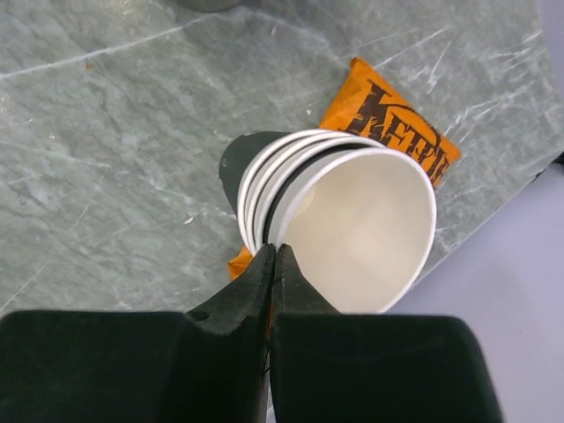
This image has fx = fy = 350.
The spot at (327, 241) — depth? In mm, please.
~215 millimeters

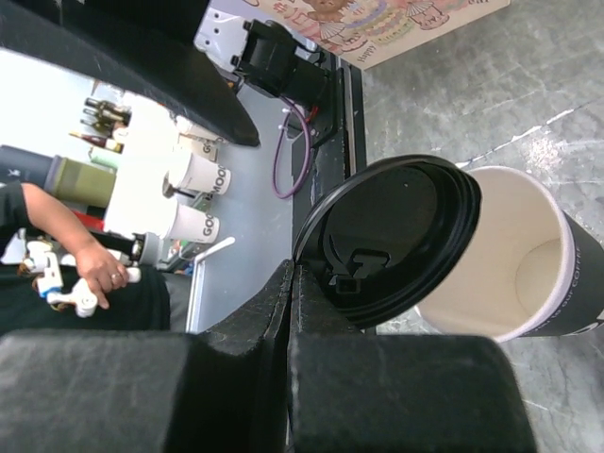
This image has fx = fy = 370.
The spot at (385, 131) — depth? In mm, please.
~441 millimeters

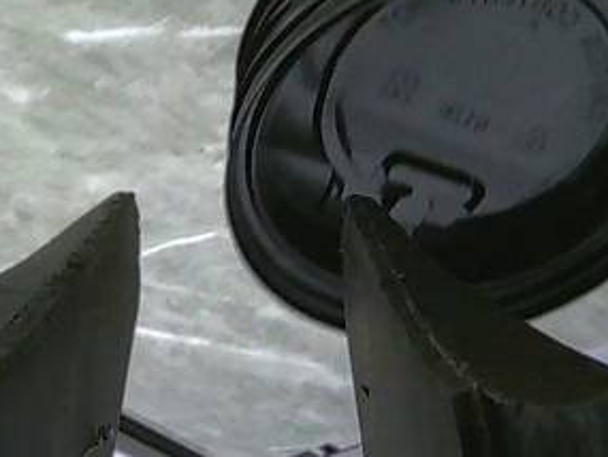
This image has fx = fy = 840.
The spot at (50, 13) — depth? In mm, please.
~194 millimeters

